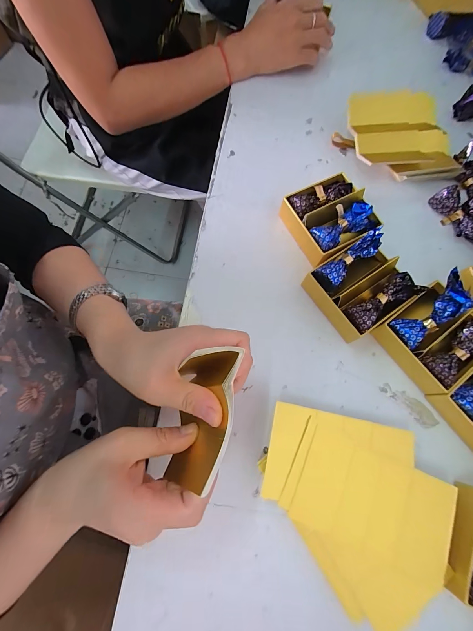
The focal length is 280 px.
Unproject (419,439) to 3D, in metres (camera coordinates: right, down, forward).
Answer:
(0.188, 0.128, 0.283)

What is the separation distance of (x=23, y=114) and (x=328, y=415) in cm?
210.0

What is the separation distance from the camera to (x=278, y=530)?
0.816 ft

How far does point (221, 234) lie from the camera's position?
347 millimetres

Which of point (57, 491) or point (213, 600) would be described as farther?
point (213, 600)

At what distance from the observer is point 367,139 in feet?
1.195

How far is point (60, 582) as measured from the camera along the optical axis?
0.455 m

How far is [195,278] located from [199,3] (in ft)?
4.568

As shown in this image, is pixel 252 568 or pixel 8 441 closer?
pixel 8 441

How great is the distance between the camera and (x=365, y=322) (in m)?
0.272

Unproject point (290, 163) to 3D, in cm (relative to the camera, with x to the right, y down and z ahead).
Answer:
(7.4, -21.0, 38.0)

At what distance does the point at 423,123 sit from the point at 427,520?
48.0 centimetres

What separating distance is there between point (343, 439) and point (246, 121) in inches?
17.43

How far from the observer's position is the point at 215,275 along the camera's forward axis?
12.97 inches

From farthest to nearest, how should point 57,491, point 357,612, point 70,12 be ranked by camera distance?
point 70,12 → point 357,612 → point 57,491

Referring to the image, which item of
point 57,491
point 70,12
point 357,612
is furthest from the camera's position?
point 70,12

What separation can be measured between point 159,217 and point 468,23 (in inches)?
43.55

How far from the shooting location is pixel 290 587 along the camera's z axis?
234 mm

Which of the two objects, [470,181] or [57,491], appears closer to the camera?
[57,491]

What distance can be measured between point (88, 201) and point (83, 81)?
1063mm

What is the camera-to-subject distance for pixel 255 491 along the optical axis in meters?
0.259

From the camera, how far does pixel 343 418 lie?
0.265m

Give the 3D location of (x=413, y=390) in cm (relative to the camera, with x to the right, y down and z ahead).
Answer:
(19.0, 8.0, 29.6)
